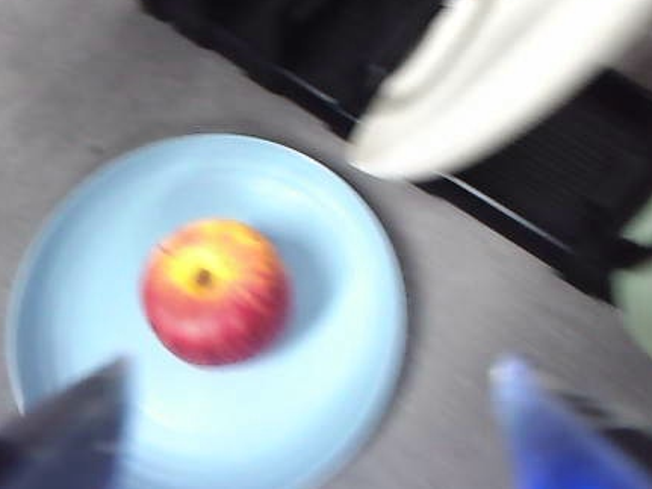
[INFO] the apple seen at (215, 280) grasp width (inches): 2.6
[INFO] lens-to-apple seen at (215, 280) distance (inches): 12.0
[INFO] the apple seen at (215, 280) ↔ the blue plate seen at (226, 444) distance (inches): 3.7
